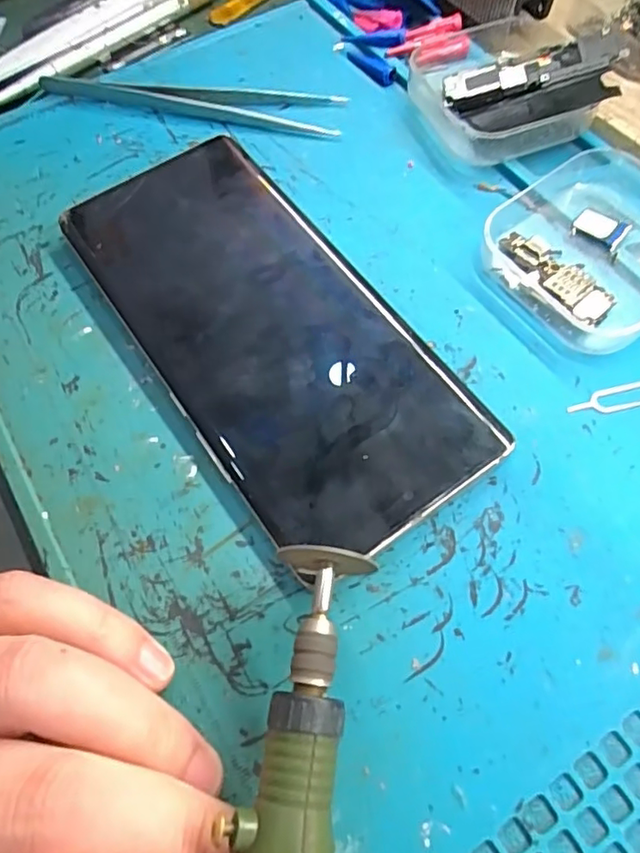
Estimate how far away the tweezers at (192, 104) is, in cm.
24.4
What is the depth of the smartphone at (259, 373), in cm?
18.7
